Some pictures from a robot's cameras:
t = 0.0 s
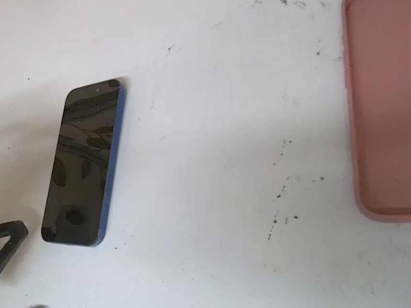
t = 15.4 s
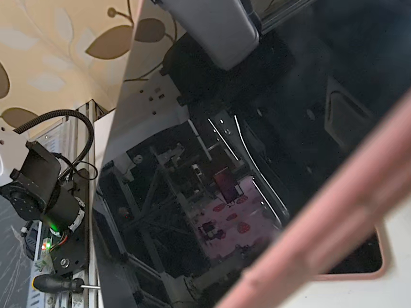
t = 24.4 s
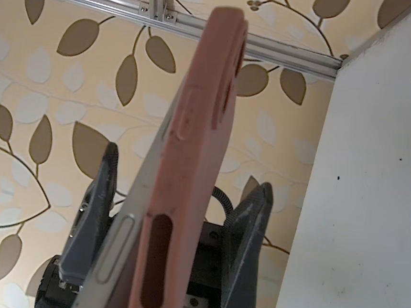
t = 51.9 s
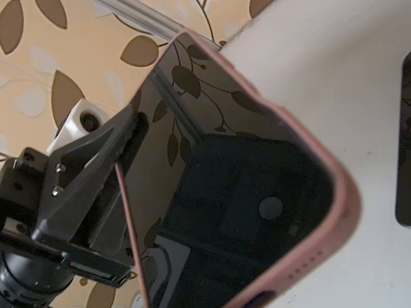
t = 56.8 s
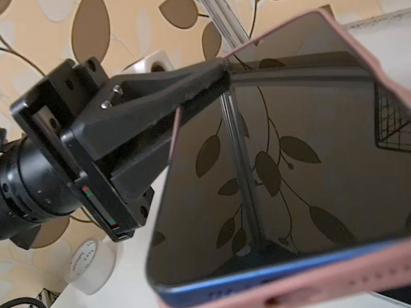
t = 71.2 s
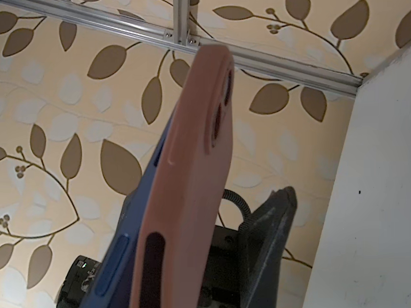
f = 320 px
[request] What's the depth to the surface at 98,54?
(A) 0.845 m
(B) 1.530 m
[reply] (A)
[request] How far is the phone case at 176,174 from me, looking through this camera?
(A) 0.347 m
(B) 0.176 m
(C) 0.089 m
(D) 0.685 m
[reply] (C)
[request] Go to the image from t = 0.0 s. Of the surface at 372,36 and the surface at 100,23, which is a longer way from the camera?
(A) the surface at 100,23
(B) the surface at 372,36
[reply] (A)
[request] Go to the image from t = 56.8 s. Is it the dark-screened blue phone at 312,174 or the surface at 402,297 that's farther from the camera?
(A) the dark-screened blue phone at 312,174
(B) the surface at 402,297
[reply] (B)
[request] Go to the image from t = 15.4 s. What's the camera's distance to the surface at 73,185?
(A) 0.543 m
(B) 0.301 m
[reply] (A)
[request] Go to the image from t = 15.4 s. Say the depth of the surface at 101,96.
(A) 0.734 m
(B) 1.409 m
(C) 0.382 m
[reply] (A)
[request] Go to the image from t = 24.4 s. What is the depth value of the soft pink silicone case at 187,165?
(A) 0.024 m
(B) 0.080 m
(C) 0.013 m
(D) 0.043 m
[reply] (B)
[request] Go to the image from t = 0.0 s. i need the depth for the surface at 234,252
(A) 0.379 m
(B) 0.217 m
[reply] (B)
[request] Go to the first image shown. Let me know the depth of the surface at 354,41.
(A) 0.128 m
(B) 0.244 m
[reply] (B)
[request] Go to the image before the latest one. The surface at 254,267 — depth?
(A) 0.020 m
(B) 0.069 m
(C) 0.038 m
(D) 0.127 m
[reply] (B)
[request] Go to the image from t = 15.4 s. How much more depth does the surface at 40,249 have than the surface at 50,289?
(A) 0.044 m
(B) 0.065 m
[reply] (B)
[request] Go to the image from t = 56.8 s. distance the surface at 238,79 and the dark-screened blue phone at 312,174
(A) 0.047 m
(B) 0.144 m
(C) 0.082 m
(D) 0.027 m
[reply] (C)
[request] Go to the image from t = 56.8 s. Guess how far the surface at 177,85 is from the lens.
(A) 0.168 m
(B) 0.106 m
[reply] (A)
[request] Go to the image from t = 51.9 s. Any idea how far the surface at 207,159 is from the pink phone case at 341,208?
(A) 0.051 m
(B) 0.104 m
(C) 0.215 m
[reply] (A)
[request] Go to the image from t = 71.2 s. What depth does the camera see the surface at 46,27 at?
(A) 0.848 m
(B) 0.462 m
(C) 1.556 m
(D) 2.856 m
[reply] (A)
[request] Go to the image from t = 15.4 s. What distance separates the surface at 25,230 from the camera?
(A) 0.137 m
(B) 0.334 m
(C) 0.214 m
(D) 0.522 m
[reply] (D)
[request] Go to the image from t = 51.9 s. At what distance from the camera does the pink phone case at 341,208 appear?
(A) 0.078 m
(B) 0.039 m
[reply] (A)
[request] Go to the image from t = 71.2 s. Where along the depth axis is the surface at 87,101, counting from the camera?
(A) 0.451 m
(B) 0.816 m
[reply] (B)
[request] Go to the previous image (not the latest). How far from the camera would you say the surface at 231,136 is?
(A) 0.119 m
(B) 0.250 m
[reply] (A)
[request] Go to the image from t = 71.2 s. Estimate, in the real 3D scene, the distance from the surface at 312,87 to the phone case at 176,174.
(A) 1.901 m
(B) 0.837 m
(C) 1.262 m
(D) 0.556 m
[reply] (B)
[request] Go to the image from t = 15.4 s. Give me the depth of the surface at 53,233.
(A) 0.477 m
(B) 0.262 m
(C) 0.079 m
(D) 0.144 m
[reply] (A)
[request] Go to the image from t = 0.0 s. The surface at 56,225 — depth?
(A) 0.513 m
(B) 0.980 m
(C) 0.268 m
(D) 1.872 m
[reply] (C)
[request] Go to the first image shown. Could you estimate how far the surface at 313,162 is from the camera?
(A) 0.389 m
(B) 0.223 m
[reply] (B)
